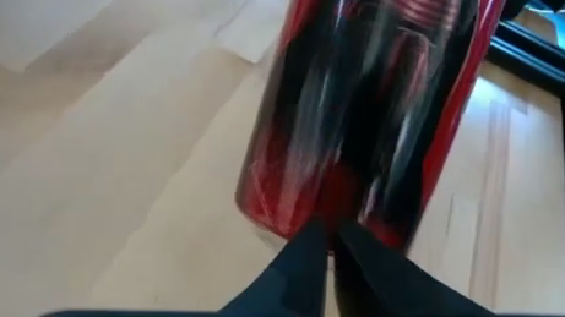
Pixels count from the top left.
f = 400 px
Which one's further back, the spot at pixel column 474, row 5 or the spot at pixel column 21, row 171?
the spot at pixel column 21, row 171
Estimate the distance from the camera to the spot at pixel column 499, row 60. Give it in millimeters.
470 millimetres
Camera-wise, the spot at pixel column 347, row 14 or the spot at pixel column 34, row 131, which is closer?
the spot at pixel column 347, row 14
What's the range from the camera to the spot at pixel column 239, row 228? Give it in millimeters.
276 millimetres
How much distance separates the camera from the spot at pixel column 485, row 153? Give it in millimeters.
385 millimetres
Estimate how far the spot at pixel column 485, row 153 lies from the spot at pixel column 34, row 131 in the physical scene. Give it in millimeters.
387 millimetres
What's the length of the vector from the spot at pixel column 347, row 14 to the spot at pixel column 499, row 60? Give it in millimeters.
442 millimetres
